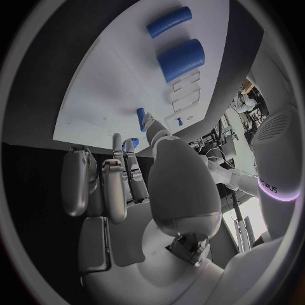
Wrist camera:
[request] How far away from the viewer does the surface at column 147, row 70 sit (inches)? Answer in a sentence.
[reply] The depth is 4.1 inches.
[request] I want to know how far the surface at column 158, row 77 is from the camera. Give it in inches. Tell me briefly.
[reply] Close to 4.7 inches.
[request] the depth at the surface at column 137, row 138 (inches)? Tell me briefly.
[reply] Approximately 12.0 inches.
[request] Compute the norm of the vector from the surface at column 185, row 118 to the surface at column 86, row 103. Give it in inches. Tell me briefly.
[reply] Around 11.0 inches.
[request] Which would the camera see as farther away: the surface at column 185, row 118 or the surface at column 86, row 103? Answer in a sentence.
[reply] It's the surface at column 185, row 118.
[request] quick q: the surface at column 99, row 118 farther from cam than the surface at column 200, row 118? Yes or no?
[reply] No.
